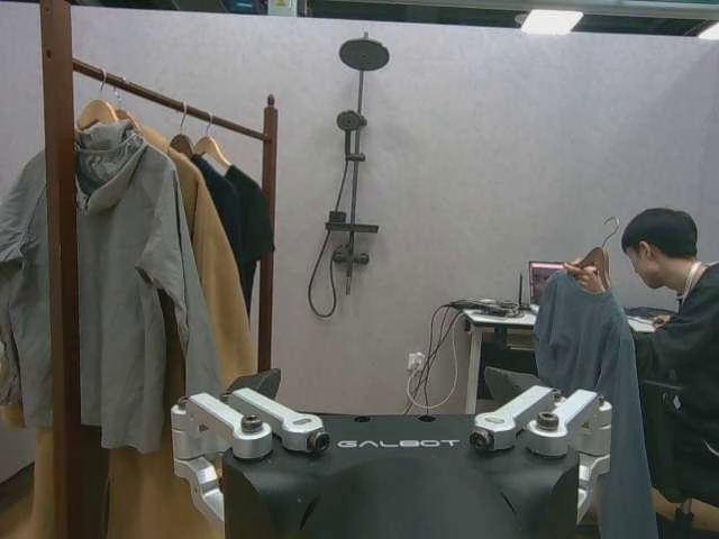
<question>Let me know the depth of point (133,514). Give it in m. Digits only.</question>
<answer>0.95</answer>
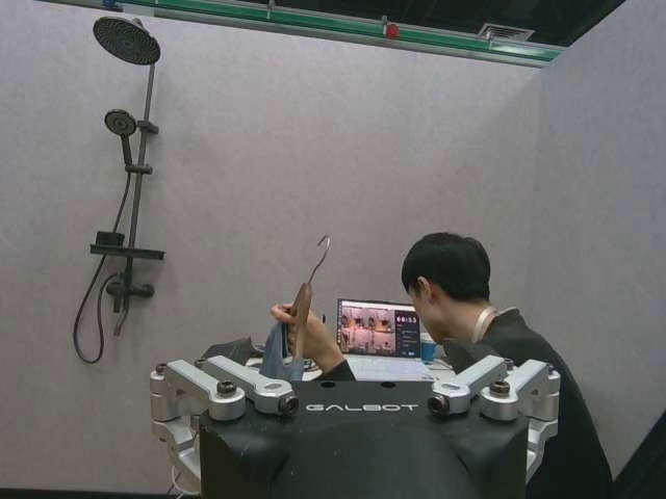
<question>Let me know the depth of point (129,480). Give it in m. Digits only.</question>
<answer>1.77</answer>
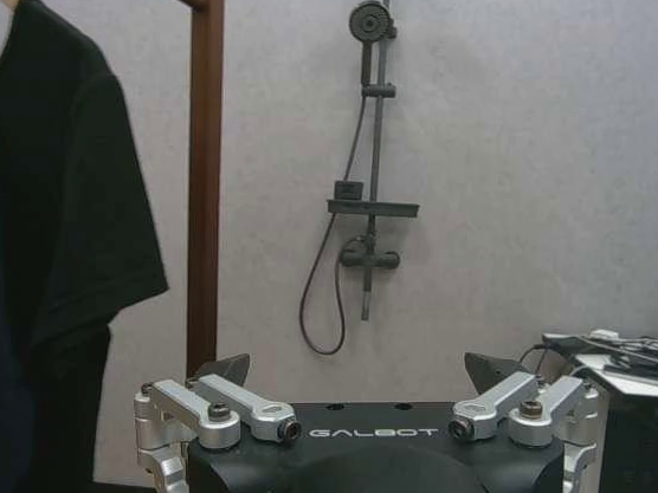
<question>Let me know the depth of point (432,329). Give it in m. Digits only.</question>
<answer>1.54</answer>
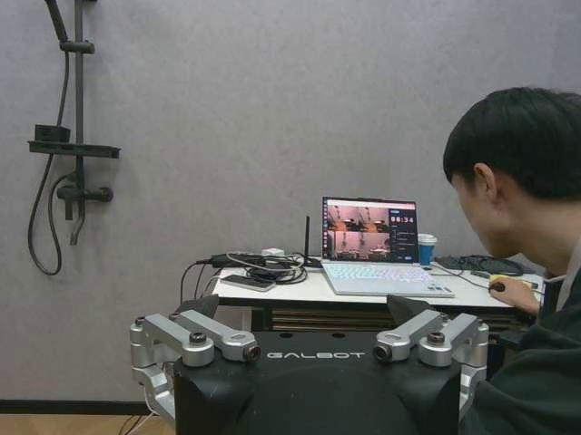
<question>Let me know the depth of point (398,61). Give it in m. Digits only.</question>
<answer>1.39</answer>
